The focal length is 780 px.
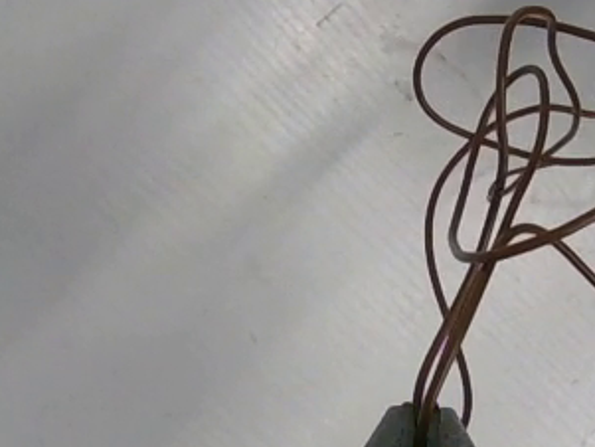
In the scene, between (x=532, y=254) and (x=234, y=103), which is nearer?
(x=234, y=103)

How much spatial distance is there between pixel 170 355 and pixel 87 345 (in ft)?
0.09

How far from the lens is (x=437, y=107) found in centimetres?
26.6

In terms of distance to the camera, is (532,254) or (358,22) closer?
(358,22)

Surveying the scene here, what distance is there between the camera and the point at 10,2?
0.24 meters

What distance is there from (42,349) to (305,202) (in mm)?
96

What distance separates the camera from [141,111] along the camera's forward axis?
0.831ft

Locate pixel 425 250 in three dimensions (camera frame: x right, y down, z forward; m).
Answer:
(0.045, 0.009, 0.273)

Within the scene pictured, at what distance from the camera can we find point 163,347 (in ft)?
0.87

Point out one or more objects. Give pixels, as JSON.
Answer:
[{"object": "wire", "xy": [584, 184]}]

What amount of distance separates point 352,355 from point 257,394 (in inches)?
1.42

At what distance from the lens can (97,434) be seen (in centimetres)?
26.7

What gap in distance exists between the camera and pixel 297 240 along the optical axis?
0.874 feet

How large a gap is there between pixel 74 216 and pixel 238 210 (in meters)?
0.05

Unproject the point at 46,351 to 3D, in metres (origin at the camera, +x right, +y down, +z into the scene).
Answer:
(-0.079, 0.041, 0.260)

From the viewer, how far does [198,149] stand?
0.26 m

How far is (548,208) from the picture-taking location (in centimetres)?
27.7
